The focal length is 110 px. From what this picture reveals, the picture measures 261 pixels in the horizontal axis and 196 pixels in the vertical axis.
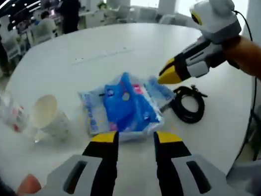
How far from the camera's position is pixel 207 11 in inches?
2.83

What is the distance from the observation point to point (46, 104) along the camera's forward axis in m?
0.151

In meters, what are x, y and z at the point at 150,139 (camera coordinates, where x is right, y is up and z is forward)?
(0.039, -0.085, 0.200)

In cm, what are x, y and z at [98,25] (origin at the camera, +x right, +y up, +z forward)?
(-94.8, 201.5, 235.8)

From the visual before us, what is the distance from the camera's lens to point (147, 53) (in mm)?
425

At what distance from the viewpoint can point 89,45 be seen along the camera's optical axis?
18.46 inches

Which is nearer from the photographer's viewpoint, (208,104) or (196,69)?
(196,69)

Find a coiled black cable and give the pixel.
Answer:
(188, 105)

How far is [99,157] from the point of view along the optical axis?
7.0cm

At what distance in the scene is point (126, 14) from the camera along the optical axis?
2.092 metres

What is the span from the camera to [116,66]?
35.1 cm

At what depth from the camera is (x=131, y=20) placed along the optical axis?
6.787ft

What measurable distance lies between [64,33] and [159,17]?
2308 mm

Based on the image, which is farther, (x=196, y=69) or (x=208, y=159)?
(x=208, y=159)

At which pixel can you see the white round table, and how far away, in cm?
(96,55), 40.1 cm

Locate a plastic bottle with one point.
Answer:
(9, 115)

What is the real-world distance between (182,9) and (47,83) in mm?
2913

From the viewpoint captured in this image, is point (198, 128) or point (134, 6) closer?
point (198, 128)

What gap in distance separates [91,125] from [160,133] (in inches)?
5.70

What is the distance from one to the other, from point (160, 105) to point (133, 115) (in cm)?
8.1

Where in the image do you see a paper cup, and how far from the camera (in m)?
(49, 115), 0.138 m
